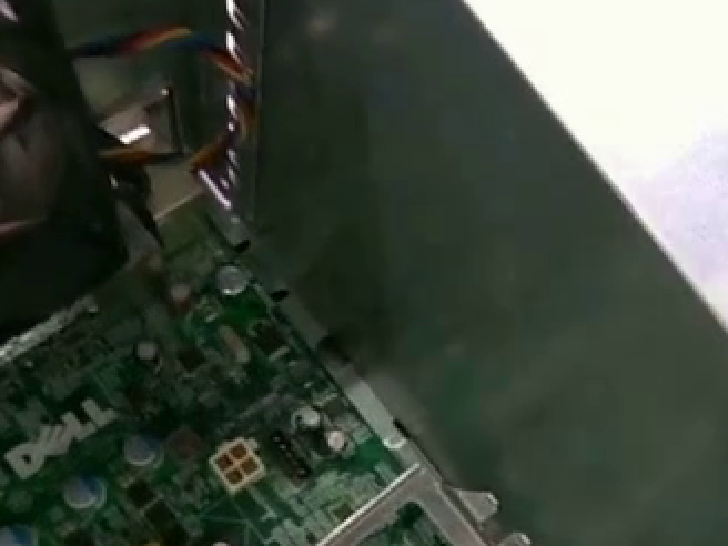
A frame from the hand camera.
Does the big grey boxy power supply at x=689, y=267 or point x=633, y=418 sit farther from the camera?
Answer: point x=633, y=418
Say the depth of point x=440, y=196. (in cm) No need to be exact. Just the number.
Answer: 14
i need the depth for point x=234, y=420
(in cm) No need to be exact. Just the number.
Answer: 23
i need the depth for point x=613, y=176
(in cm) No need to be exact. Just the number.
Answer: 10
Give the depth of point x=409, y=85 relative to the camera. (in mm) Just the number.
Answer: 131
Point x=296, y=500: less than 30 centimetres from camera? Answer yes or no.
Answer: Yes
